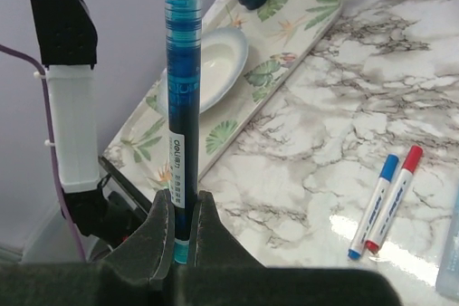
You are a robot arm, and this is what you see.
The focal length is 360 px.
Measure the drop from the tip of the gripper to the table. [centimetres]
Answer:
28.2 cm
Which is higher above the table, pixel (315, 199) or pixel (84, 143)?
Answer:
Pixel (84, 143)
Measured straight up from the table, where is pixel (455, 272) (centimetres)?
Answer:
1.5 cm
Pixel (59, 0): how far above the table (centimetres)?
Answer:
31.9 cm
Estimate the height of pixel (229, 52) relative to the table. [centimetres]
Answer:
3.4 cm
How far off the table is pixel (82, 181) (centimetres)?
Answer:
14.3 cm
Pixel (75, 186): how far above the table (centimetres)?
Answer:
14.7 cm
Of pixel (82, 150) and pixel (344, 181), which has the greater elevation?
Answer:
Pixel (82, 150)
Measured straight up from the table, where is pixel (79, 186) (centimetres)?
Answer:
14.1 cm
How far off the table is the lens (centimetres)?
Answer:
38.2 cm
